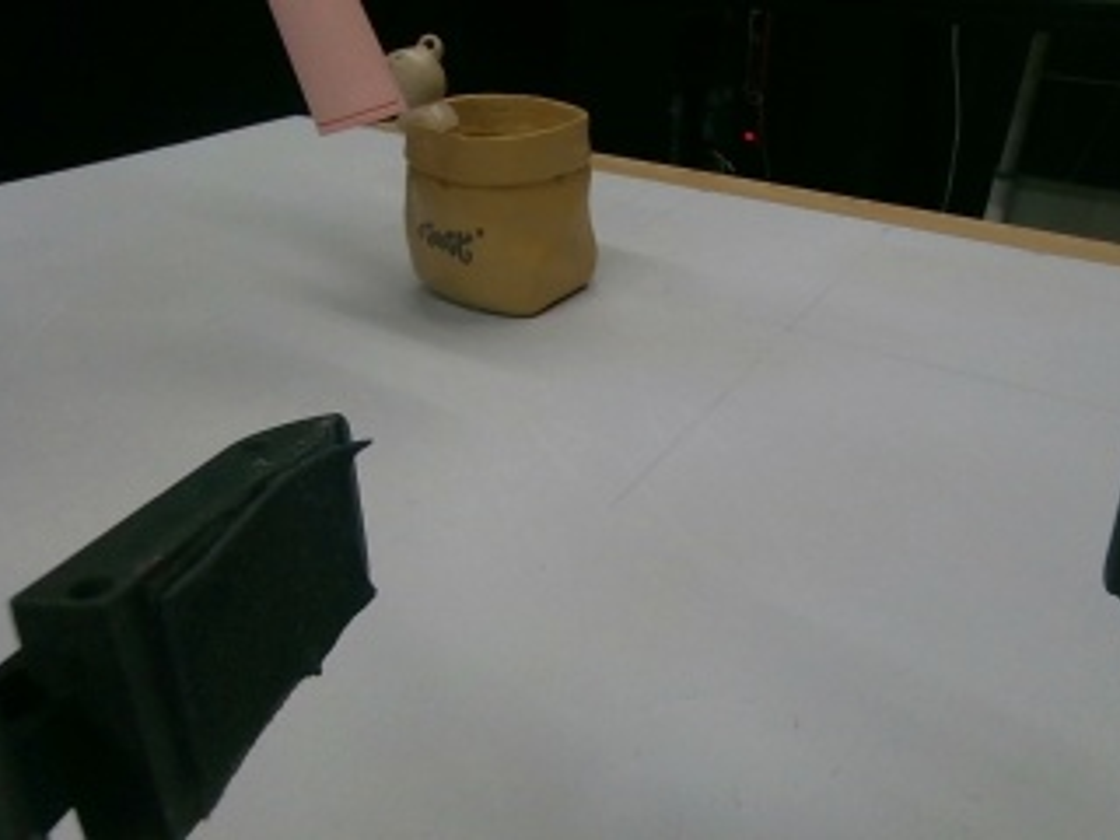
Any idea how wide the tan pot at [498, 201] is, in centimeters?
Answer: 8 centimeters
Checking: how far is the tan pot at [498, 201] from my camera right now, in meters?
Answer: 0.30 meters
